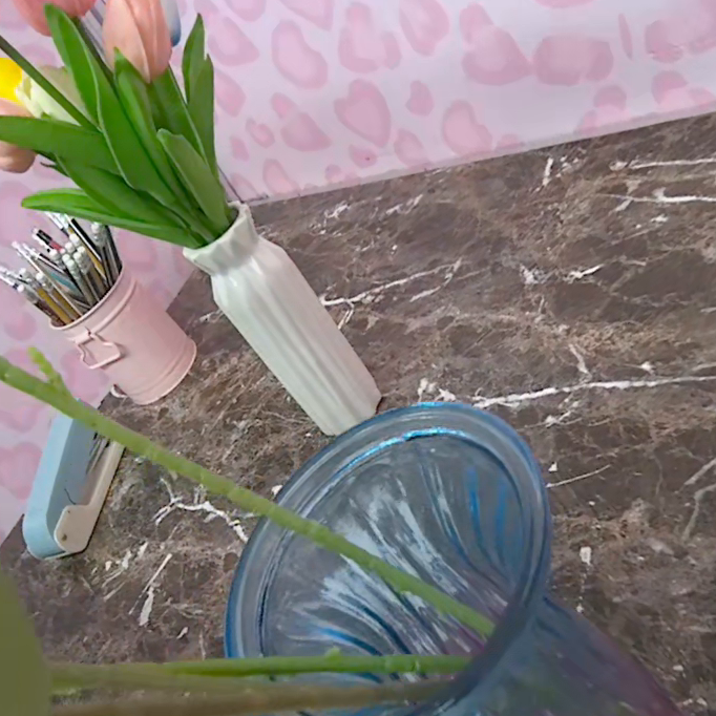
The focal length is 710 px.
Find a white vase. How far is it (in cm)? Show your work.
Pixel: (264, 296)
Edge pixels: (254, 351), (321, 300)
Apparent span = √((321 - 254)² + (351 - 300)²) = 84 px
Physical span ≈ 6.0 cm
Depth = focal length × physical span / apparent span = 710 × 6.0 / 84 = 50.7 cm
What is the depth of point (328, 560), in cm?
22.3
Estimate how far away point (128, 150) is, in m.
0.39
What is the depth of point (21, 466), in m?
0.84
